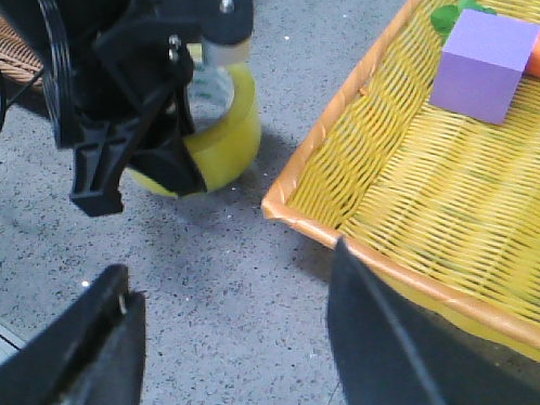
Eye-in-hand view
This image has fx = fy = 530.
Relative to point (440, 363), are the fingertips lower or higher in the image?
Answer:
higher
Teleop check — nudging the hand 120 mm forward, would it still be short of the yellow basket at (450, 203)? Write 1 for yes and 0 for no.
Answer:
1
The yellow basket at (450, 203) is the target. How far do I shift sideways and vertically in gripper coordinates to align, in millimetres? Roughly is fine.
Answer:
right 160 mm, down 99 mm
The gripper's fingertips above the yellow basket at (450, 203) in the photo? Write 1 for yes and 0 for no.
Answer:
0
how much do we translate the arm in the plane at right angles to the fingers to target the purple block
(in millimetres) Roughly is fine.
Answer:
right 195 mm, up 0 mm
